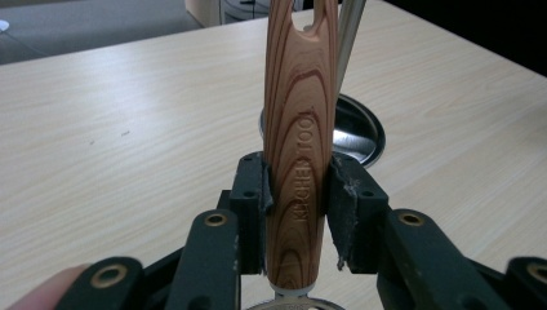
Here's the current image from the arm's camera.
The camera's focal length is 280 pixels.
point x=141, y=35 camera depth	146 cm
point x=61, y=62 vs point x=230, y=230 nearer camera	Point x=230, y=230
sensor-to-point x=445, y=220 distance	26 cm
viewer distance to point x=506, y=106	40 cm
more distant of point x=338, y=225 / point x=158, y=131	Point x=158, y=131
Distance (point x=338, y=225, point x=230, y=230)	4 cm
